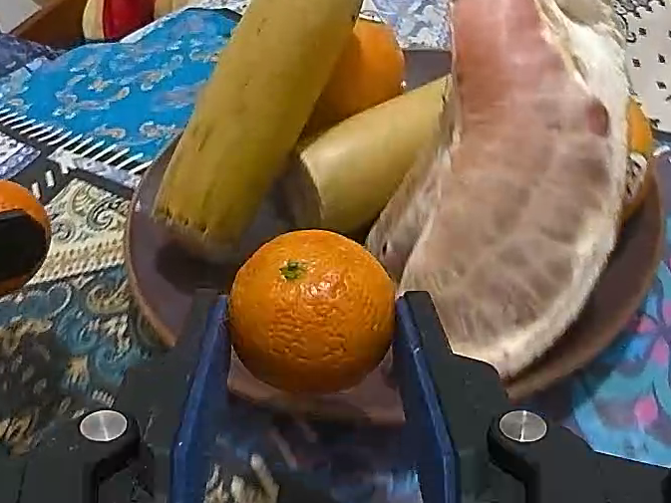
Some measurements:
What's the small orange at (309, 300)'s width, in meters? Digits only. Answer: 0.030
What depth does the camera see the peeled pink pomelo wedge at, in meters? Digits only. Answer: 0.151
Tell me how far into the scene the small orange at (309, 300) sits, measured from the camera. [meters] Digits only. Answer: 0.107
